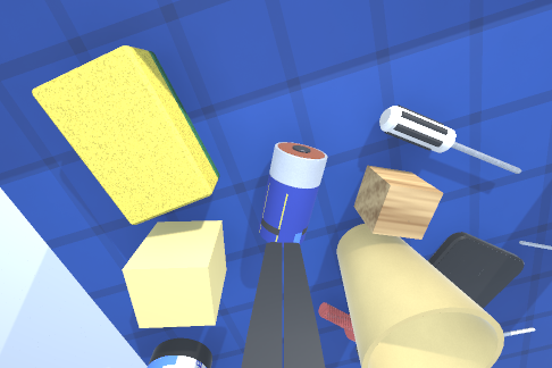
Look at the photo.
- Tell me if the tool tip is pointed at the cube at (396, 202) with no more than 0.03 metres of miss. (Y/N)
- N
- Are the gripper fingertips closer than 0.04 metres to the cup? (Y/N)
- N
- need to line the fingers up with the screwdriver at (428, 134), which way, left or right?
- right
